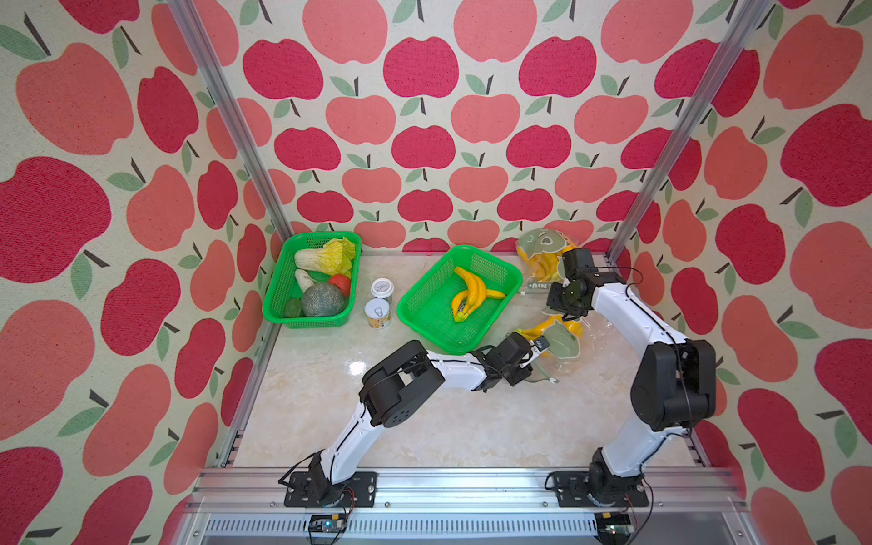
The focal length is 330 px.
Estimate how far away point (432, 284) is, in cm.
107.6
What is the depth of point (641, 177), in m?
1.04
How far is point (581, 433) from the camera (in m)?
0.84
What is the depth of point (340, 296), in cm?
100.9
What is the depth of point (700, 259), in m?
0.86
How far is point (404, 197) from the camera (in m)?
1.10
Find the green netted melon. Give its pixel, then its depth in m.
(322, 299), 0.960 m
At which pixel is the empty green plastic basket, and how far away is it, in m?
(427, 305), 1.077 m
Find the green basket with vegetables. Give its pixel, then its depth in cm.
(314, 279), 110.9 cm
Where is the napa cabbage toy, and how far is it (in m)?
(336, 257), 1.086 m
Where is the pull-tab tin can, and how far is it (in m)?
(377, 310), 1.008 m
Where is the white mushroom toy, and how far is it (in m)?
(304, 281), 1.100 m
